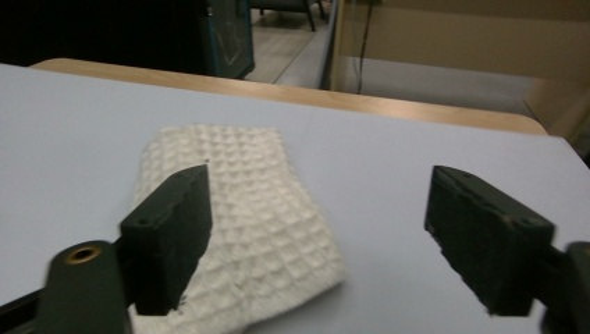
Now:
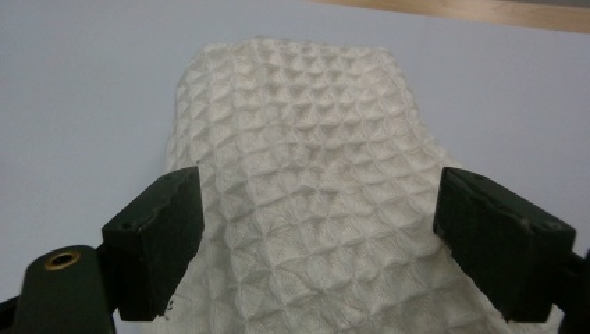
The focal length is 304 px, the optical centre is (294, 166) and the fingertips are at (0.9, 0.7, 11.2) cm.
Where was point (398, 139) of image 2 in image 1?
[274, 179]
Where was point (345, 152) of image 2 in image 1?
[243, 186]
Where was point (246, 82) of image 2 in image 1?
[185, 149]
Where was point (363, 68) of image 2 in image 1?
[259, 140]
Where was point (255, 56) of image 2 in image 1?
[191, 134]
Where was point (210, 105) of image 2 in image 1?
[163, 161]
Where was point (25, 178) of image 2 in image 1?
[21, 221]
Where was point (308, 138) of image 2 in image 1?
[220, 178]
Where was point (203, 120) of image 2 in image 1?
[159, 170]
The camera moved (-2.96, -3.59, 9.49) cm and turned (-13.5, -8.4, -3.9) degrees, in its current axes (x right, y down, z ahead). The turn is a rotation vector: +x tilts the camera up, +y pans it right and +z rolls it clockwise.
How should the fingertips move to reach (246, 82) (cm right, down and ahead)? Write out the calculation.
Match in image 1: (185, 149)
Lens distortion: small, but the shift is too small to rely on once the turn is undone
Depth by eye ≈ 13.9 cm
Right of the camera = (x - centre x) × depth / focal length = (246 - 294) × 13.9 / 304 = -2.2 cm
Down from the camera = (y - centre y) × depth / focal length = (82 - 166) × 13.9 / 304 = -3.8 cm
Offset = (right, down, depth) - fingertips = (-2.2, -3.8, 13.9) - (0.9, 0.7, 11.2) = (-3.1, -4.5, 2.7) cm
Between the fingers? no
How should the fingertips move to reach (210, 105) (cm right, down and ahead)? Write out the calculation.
Match in image 1: (163, 161)
Lens distortion: small
With the camera's turn undone = (163, 161) rotated by (13.5, 8.4, 3.9) degrees = (213, 82)
Disparity in y = 82 - 105 = -23 px
Pixels from centre = 82 - 166 = -84 px
Depth = (focal length × move down - pixels from centre × move ahead) / disparity = (304 × (-3.59) - (-84) × 9.49) / (-23) = (-1091.36 - (-797.16)) / (-23) = -294.2 / (-23) = 12.8 cm
Right of the camera = (x - centre x) × depth / focal length = (210 - 294) × 12.8 / 304 = -3.5 cm
Down from the camera = (y - centre y) × depth / focal length = (105 - 166) × 12.8 / 304 = -2.6 cm
Offset = (right, down, depth) - fingertips = (-3.5, -2.6, 12.8) - (0.9, 0.7, 11.2) = (-4.4, -3.3, 1.6) cm
Between the fingers? no
